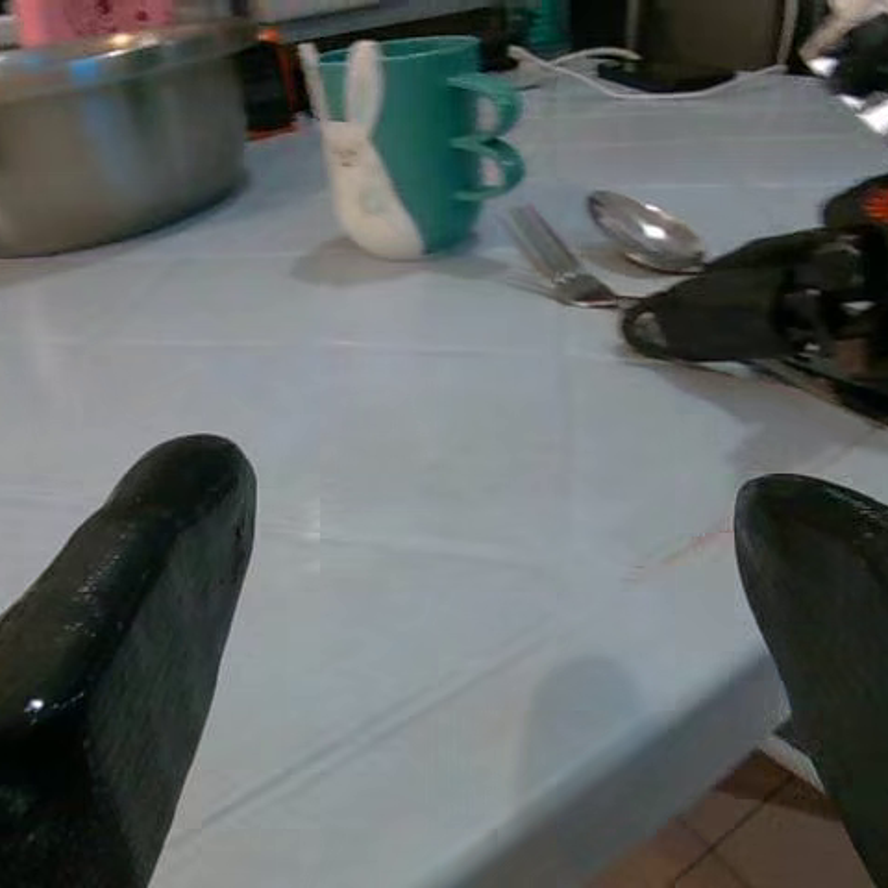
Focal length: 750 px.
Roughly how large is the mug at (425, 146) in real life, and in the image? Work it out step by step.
Physical size ≈ 10.9 cm
Opposite edges: (402, 42), (448, 246)
Apparent size = √((448 − 402)² + (246 − 42)²) = 209 px
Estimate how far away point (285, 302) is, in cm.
35.9
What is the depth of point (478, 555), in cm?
19.9
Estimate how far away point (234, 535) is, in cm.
9.4
